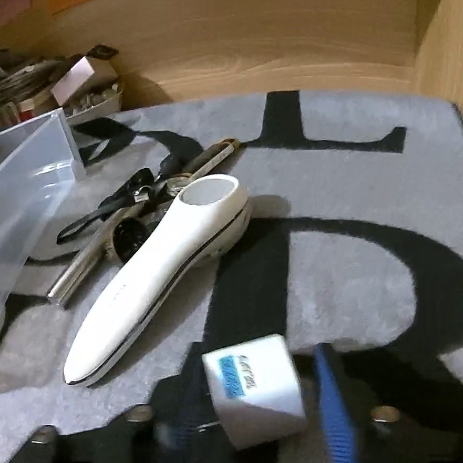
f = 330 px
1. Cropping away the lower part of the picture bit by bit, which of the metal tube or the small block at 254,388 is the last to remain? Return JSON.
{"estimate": "the metal tube"}
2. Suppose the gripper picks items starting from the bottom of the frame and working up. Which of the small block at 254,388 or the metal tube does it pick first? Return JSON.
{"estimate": "the small block"}
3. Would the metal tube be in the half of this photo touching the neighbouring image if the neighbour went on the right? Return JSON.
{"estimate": "no"}
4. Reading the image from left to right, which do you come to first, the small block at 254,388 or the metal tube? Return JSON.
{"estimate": "the metal tube"}
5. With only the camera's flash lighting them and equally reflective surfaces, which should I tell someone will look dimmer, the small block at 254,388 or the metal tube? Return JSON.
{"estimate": "the metal tube"}
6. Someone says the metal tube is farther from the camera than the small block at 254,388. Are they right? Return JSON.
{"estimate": "yes"}
